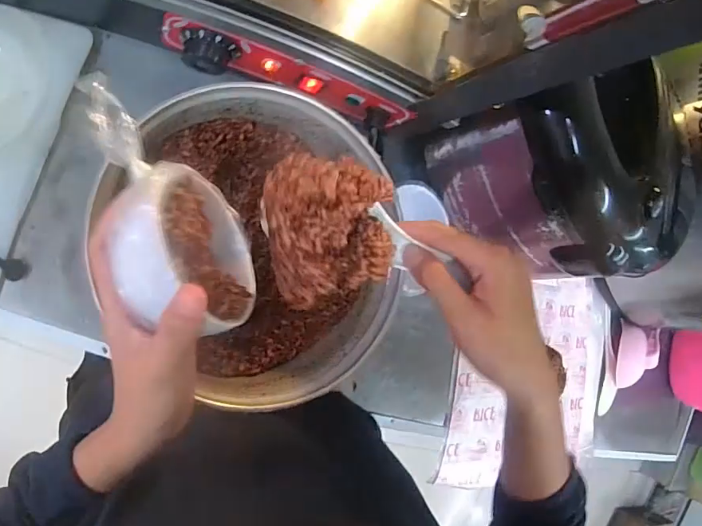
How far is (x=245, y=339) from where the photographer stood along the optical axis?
0.425 metres

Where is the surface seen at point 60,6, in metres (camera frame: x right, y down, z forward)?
(-0.258, -0.250, 0.362)

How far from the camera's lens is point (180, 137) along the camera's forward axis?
36.8cm

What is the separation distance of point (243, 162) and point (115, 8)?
20.9 centimetres

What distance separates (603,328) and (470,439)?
0.293 metres

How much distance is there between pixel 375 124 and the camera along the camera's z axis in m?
0.446

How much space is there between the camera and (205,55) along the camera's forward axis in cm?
37.5

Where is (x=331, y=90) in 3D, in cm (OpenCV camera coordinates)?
(-1.2, -15.7, 43.6)

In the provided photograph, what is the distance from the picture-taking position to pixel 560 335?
2.070 ft

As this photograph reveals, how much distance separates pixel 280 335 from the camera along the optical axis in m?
0.433

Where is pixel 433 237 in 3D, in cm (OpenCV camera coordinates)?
(4.9, -1.4, 28.8)

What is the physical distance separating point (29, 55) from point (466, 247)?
0.404 m

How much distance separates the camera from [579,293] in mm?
641

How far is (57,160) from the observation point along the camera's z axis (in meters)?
0.381

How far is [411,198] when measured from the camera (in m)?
0.495

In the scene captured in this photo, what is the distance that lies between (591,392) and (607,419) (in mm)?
73

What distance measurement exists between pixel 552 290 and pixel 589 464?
0.894ft
